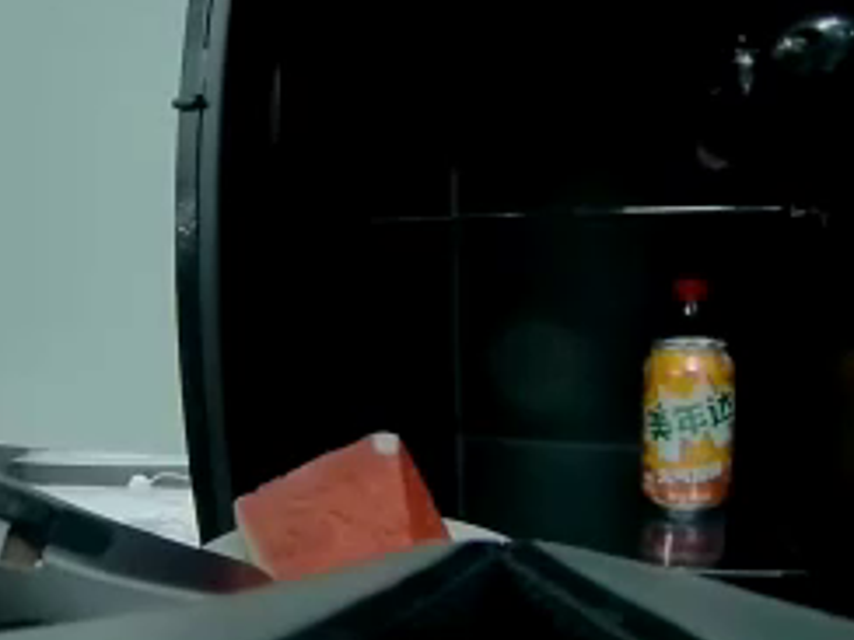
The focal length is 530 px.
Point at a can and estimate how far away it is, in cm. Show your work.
Location: (687, 368)
Edges: (645, 423), (733, 423)
Apparent span = 733 - 645 = 88 px
Actual span ~ 5.8 cm
Depth = focal length * actual span / apparent span = 530 * 5.8 / 88 = 34.9 cm
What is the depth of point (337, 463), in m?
0.169
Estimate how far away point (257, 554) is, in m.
0.163
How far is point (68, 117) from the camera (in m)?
0.844
